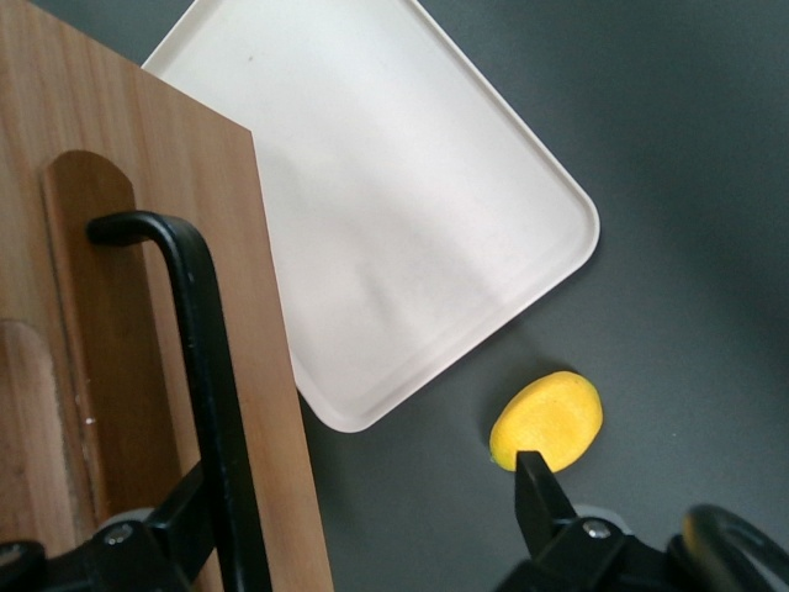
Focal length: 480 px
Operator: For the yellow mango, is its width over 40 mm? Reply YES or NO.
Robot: YES
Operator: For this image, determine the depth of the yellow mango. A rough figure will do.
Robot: 310 mm
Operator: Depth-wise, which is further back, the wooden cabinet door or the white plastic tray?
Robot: the white plastic tray
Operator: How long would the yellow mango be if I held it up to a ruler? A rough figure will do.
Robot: 80 mm
